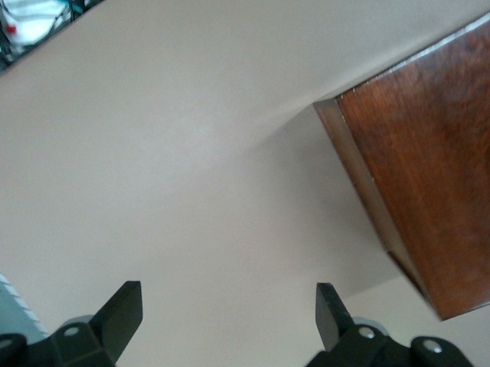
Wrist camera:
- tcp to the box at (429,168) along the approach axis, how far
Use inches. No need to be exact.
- Around 8 in.
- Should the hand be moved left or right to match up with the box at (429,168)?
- Right.
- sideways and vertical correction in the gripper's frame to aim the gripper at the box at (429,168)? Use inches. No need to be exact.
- Right by 9 in, up by 3 in.
